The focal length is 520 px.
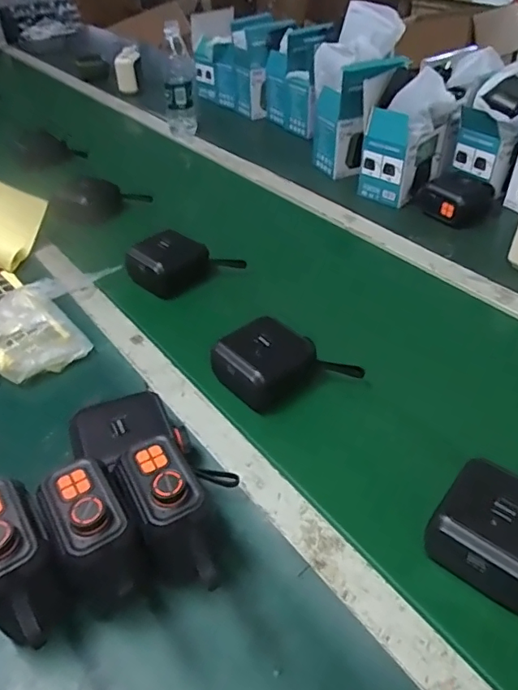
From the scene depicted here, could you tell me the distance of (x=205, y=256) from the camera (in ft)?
2.465

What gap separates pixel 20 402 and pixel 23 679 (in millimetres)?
290

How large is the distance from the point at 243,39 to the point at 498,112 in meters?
0.633

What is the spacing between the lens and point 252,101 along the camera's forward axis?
48.28 inches

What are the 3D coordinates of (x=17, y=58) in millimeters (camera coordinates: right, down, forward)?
(-918, -1088, 1967)

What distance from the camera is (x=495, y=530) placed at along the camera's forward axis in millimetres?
410

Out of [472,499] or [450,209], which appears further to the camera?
[450,209]

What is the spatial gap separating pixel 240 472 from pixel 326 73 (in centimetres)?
75.9

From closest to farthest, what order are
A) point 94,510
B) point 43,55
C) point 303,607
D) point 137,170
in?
point 94,510 < point 303,607 < point 137,170 < point 43,55

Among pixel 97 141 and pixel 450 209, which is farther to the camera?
pixel 97 141

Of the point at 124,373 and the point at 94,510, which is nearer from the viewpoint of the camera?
the point at 94,510

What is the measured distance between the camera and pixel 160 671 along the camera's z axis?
1.227ft

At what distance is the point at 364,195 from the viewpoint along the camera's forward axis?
93.0 centimetres

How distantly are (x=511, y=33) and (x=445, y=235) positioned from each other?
2014mm

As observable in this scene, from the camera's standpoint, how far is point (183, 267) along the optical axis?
0.729 m

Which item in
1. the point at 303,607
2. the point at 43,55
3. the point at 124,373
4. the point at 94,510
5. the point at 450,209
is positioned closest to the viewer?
the point at 94,510

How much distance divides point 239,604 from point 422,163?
2.529 feet

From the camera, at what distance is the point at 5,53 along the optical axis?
6.378 ft

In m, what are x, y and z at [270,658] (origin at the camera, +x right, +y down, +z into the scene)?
(0.009, 0.232, 0.382)

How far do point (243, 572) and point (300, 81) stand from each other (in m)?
1.028

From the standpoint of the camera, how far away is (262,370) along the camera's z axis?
1.797ft

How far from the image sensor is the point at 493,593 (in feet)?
1.325

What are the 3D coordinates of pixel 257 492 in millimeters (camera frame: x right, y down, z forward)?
(-1, 138, 483)
